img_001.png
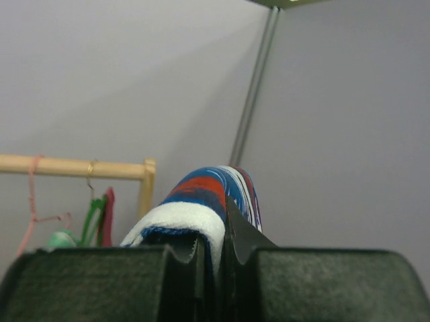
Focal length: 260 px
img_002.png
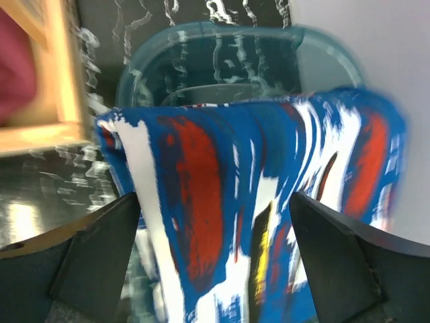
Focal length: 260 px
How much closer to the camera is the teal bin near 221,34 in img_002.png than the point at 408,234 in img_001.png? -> 19 centimetres.
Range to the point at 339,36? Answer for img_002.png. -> Roughly 30 centimetres.
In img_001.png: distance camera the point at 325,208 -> Roughly 56 centimetres.
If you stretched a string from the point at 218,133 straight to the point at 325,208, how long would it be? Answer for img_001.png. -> Roughly 39 centimetres.
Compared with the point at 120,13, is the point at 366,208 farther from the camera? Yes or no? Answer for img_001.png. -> No.
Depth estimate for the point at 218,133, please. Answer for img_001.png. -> Roughly 82 centimetres.
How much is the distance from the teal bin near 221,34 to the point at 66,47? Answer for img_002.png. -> Roughly 14 centimetres.
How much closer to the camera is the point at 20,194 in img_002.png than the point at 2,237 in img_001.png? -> 35 centimetres.
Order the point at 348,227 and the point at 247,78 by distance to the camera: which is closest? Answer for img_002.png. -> The point at 348,227.
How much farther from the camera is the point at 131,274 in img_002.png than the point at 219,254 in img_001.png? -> 21 centimetres.
